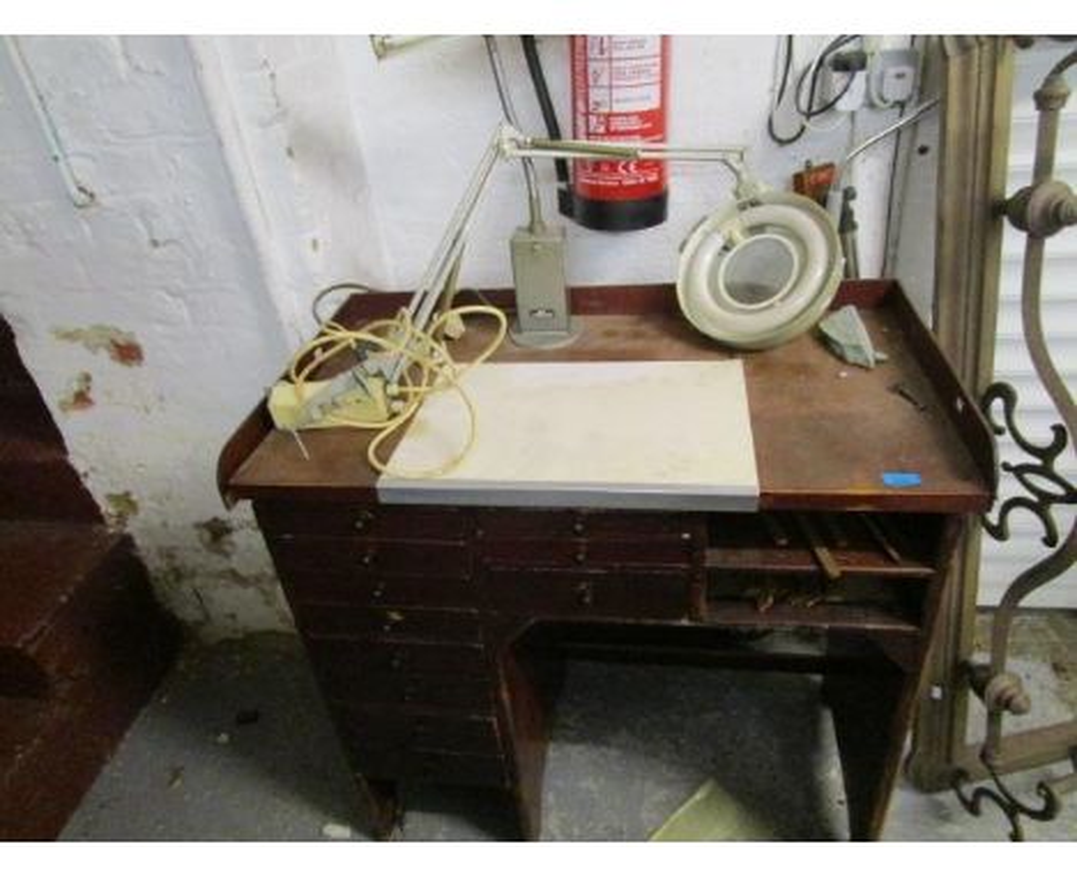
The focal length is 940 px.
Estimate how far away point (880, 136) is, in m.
1.425
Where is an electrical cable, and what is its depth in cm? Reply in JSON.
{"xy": [408, 383], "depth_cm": 132.3}
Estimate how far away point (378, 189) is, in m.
1.607
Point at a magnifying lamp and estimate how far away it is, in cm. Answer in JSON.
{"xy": [760, 270], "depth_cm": 137.9}
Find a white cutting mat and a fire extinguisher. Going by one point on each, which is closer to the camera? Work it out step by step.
White cutting mat: pixel (585, 440), depth: about 119.7 cm
Fire extinguisher: pixel (620, 116), depth: about 137.7 cm
Compare the depths: 119.7 < 137.7
Closer to the camera: white cutting mat
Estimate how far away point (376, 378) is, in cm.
125.4
